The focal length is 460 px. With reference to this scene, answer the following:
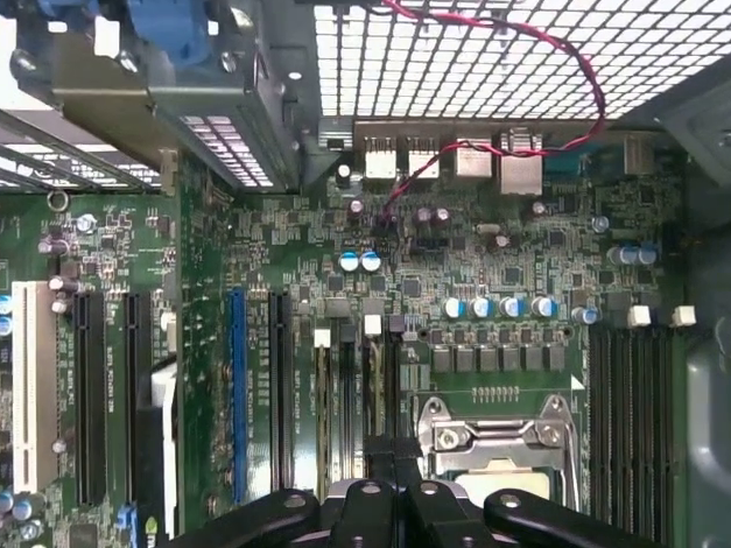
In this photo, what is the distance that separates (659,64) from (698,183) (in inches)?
3.97

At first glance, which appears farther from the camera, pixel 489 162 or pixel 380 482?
pixel 489 162

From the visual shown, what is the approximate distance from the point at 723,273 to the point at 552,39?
0.154 m

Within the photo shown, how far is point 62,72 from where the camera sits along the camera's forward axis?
0.093m

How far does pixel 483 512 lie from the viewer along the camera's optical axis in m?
0.101

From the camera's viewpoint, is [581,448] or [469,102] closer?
[469,102]

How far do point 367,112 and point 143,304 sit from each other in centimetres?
12.1

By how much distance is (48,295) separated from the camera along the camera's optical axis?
0.190 meters

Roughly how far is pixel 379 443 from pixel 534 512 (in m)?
0.057

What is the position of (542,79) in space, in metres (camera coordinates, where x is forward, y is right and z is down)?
(0.140, 0.054, -0.059)

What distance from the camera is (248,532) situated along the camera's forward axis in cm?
8.7

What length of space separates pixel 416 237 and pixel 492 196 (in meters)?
0.038

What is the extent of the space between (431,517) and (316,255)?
0.130 meters

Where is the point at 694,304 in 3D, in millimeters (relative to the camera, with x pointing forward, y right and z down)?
(211, 151, 14)

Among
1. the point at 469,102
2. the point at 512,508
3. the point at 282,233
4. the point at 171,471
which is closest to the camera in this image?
the point at 512,508

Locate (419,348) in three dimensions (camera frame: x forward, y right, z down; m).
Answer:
(0.207, 0.024, 0.033)

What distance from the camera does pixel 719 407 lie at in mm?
203

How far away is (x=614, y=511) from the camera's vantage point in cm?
20.9

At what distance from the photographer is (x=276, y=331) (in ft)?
0.647

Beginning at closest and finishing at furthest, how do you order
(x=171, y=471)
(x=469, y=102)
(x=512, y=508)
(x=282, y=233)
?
1. (x=512, y=508)
2. (x=171, y=471)
3. (x=469, y=102)
4. (x=282, y=233)

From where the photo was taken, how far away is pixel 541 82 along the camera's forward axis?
0.462ft

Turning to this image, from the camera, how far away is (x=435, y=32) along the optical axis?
0.358 feet

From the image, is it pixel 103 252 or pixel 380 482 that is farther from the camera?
pixel 103 252
